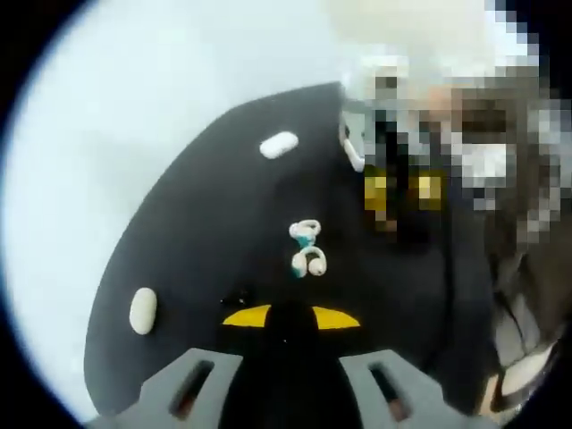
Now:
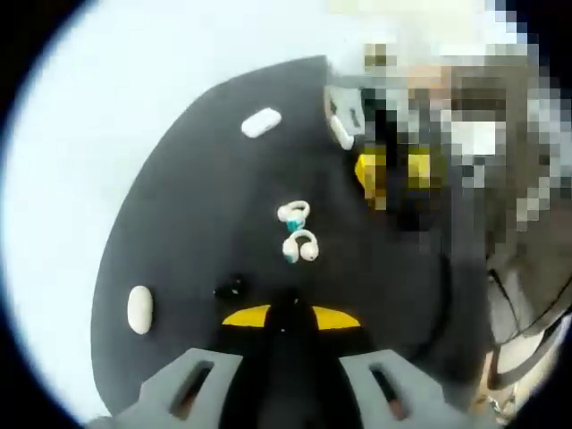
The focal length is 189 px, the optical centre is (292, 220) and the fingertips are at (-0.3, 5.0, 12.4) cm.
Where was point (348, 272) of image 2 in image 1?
[354, 287]
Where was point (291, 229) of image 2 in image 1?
[302, 245]
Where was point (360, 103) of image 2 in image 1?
[372, 126]
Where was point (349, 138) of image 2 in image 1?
[361, 161]
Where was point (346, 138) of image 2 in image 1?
[357, 161]
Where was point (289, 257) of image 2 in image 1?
[297, 271]
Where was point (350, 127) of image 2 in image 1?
[362, 150]
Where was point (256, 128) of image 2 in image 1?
[273, 150]
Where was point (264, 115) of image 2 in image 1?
[282, 138]
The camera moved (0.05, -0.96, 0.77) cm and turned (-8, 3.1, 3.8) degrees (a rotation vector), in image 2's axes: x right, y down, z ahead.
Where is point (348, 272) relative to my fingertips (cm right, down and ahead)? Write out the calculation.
Same point in image 1: (354, 287)
Lens distortion: too large to triangulate
Estimated depth ≈ 13.5 cm
Right of the camera ≈ 4.2 cm
Down from the camera ≈ 3.9 cm
From the fingertips = (right, down, depth) - fingertips = (4.2, 3.9, 13.5) - (-0.3, 5.0, 12.4) = (4.5, -1.1, 1.1) cm
Between the fingers? maybe
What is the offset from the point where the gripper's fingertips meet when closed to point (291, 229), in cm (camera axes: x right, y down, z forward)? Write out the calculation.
Same point in image 1: (302, 245)
Lens distortion: small
Corrected for the turn = (302, 245) rotated by (8, -3.1, -3.8) degrees = (292, 218)
Shift in y = 218 - 229 = -11 px
Pixels from centre = 218 - 220 = -2 px
Depth = (focal length × move down - pixels from centre × move ahead) / shift = (189 × (-0.96) - (-2) × 0.77) / (-11) = (-181.44 - (-1.54)) / (-11) = -179.9 / (-11) = 16.4 cm
Right of the camera = (x - centre x) × depth / focal length = (291 - 292) × 16.4 / 189 = -0.1 cm
Down from the camera = (y - centre y) × depth / focal length = (229 - 220) × 16.4 / 189 = 0.8 cm
From the fingertips = (right, down, depth) - fingertips = (-0.1, 0.8, 16.4) - (-0.3, 5.0, 12.4) = (0.2, -4.2, 4.0) cm
Between the fingers? no
